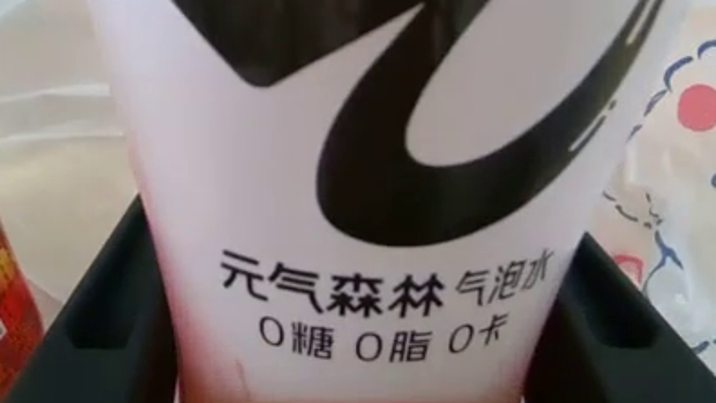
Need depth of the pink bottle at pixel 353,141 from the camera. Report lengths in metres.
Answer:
Roughly 0.053 metres from the viewpoint.
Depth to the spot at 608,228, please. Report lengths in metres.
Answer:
0.170 metres or so.
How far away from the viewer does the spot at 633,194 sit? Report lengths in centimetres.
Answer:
16.9 centimetres from the camera.
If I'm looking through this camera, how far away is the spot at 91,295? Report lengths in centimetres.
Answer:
8.6 centimetres or so.
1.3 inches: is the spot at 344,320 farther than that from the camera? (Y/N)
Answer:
Y
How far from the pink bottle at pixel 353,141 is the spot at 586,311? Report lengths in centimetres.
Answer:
Just about 5.6 centimetres.
